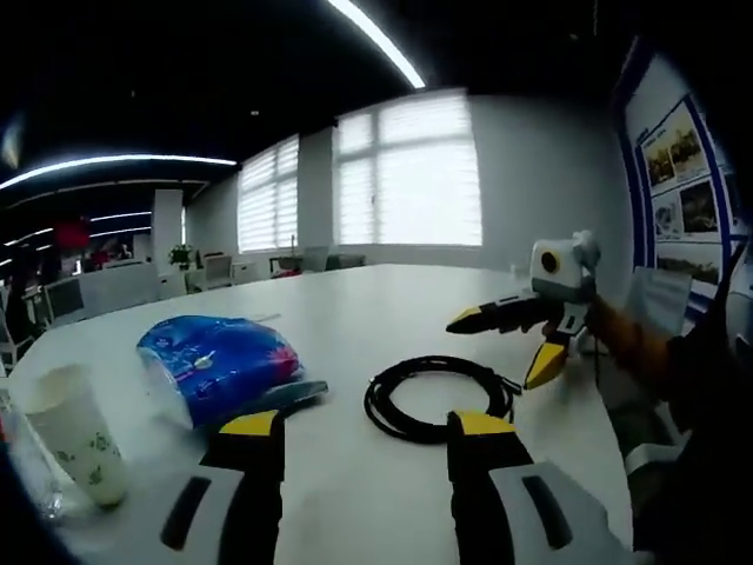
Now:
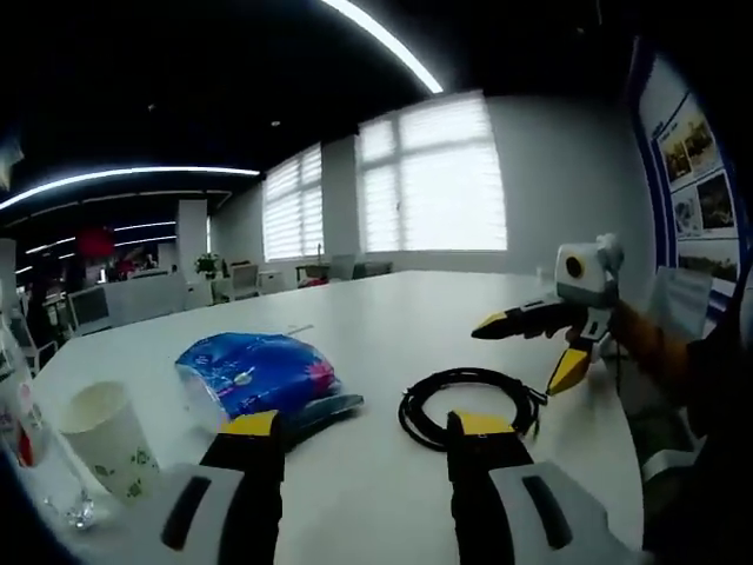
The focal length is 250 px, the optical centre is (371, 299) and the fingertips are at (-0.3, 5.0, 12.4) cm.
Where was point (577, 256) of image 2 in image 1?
[552, 251]
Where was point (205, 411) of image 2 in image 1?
[165, 396]
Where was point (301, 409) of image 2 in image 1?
[262, 395]
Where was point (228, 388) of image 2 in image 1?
[187, 372]
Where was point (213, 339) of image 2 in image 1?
[173, 321]
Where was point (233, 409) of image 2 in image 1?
[190, 392]
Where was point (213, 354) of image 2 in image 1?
[173, 337]
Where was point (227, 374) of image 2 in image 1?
[188, 358]
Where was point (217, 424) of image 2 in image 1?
[178, 410]
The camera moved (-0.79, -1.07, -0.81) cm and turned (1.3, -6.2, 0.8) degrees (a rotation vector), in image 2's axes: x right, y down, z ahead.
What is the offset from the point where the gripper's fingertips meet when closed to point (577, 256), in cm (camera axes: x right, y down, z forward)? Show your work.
Same point in image 1: (552, 251)
Lens distortion: too large to triangulate
Depth ~ 19.8 cm
Right of the camera ~ 22.3 cm
Down from the camera ~ -4.7 cm
From the fingertips = (right, down, depth) - fingertips = (22.3, -4.7, 19.8) - (-0.3, 5.0, 12.4) = (22.6, -9.7, 7.4) cm
If I closed now, would that point be between the fingertips? no
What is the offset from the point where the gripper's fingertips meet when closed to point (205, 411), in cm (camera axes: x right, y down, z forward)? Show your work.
Same point in image 1: (165, 396)
Lens distortion: too large to triangulate
Depth ~ 15.1 cm
Right of the camera ~ -13.2 cm
Down from the camera ~ 8.9 cm
From the fingertips = (right, down, depth) - fingertips = (-13.2, 8.9, 15.1) - (-0.3, 5.0, 12.4) = (-12.9, 3.9, 2.7) cm
If I closed now, would that point be between the fingertips? no
